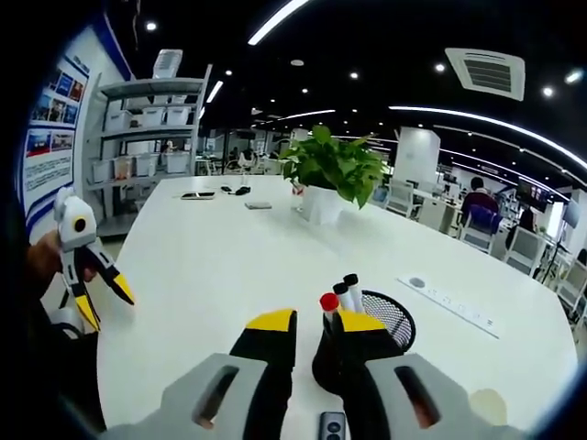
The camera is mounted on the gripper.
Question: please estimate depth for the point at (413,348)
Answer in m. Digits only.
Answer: 0.212

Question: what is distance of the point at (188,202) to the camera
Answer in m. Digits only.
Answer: 0.711

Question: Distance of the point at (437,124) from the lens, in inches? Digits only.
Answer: 147.3

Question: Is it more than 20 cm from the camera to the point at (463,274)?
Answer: Yes.

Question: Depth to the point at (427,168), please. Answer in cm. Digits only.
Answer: 422.7

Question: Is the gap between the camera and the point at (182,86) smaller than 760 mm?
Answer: No.

